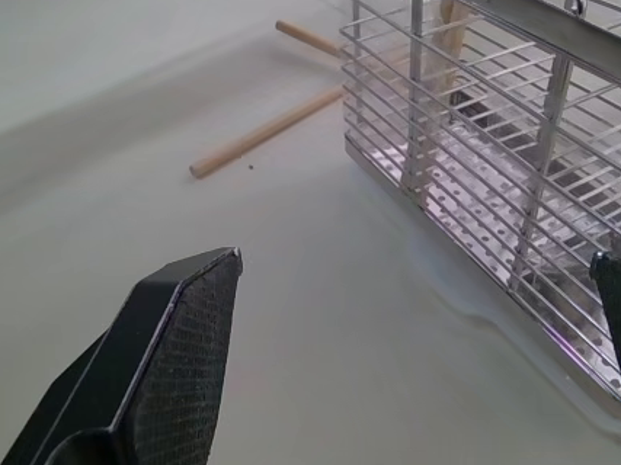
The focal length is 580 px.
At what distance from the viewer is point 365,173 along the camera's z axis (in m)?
0.338

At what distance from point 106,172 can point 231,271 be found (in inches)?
11.04

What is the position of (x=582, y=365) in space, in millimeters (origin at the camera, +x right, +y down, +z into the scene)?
(109, 53, 225)

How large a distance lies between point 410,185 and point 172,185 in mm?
142

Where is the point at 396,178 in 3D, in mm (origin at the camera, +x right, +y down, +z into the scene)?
(47, -30, 312)

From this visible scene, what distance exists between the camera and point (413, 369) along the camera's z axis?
24.0cm

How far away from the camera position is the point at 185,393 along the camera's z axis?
0.075m

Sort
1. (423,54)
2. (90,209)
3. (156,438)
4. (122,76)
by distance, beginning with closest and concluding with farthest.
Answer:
(156,438), (423,54), (90,209), (122,76)

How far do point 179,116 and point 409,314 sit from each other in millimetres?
224

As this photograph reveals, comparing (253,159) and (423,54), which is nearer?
(423,54)

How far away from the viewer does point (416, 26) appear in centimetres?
24.0

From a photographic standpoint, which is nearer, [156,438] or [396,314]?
[156,438]

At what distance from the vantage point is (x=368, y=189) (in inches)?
12.84

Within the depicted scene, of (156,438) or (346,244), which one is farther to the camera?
(346,244)

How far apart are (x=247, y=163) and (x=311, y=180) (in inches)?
1.74

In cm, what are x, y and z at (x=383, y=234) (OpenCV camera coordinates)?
(3.8, 0.1, 30.0)

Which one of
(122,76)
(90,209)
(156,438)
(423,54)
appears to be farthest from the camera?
(122,76)

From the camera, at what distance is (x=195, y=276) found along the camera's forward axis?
0.084 meters

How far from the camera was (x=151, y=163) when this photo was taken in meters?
0.359

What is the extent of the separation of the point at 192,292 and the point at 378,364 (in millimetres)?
175

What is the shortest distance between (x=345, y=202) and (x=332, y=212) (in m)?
0.011

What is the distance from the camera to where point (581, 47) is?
5.98 inches

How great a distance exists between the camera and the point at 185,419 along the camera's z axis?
7.4cm
